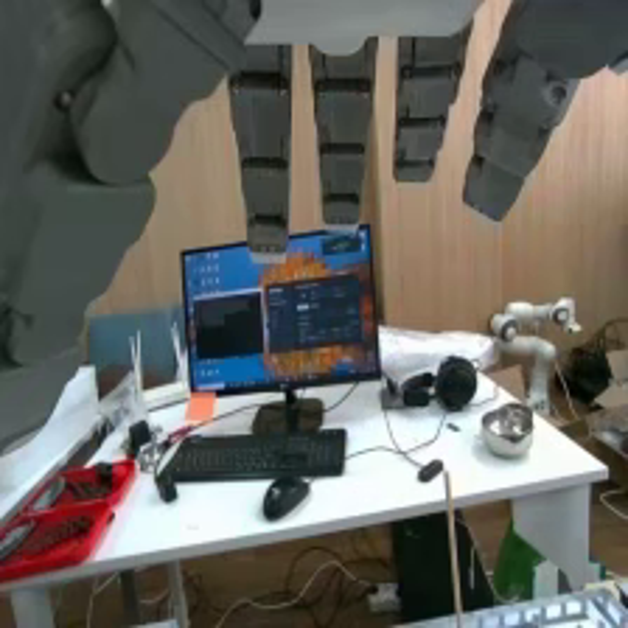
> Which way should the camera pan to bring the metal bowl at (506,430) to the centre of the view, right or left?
right
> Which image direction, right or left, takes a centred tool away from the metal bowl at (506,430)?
left
